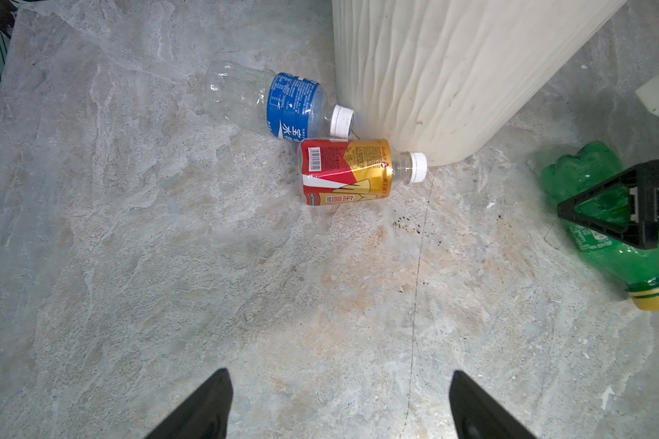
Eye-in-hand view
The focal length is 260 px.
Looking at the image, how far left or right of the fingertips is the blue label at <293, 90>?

left: 4.4 cm

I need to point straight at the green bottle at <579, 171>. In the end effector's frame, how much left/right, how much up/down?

right: 25.7 cm, then up: 2.2 cm

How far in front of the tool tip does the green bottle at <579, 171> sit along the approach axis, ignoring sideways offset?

20.5 cm

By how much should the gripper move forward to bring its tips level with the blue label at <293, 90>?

23.5 cm

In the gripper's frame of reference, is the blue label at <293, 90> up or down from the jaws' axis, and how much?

up: 9.3 cm

